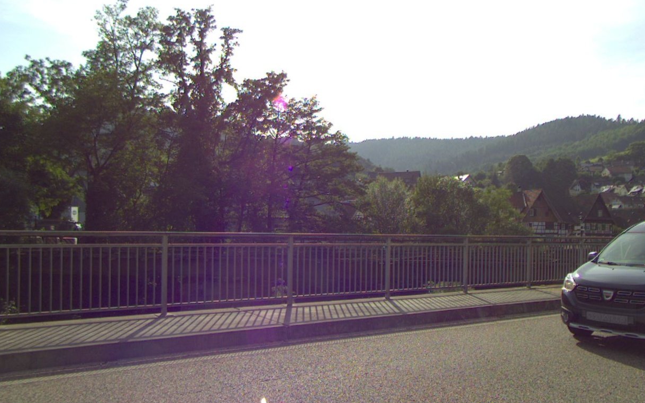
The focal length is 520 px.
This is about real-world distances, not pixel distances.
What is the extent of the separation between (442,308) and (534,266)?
5.32m

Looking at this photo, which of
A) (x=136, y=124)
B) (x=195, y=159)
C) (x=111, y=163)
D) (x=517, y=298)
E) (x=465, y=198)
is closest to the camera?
(x=517, y=298)

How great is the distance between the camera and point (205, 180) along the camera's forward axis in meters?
39.9

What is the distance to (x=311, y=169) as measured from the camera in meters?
41.7

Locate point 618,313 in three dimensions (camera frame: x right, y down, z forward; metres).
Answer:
(4.42, 1.63, 8.10)

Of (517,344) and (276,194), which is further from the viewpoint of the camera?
(276,194)

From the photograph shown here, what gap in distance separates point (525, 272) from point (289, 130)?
3243 cm

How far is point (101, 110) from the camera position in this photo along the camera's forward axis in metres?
28.5

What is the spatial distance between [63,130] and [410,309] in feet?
100

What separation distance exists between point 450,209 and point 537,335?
58.5 metres

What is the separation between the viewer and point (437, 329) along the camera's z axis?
7873 millimetres

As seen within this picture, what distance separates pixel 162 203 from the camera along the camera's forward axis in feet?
107

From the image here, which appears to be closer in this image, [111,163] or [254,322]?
[254,322]

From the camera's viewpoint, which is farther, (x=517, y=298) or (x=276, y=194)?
(x=276, y=194)

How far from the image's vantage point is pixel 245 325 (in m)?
6.80

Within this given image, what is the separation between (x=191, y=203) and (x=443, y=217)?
121 ft

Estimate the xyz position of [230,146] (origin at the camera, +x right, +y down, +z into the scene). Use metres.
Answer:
(-8.08, -4.59, 45.44)

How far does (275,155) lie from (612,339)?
116 feet

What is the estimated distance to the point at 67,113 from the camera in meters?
27.6

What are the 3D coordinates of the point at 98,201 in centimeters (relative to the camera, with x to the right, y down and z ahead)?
(-1434, -5, 3243)

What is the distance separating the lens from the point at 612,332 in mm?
8142

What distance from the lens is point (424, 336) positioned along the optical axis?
7.28 m

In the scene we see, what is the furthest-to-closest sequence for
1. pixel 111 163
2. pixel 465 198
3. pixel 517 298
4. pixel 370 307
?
pixel 465 198 > pixel 111 163 > pixel 517 298 > pixel 370 307
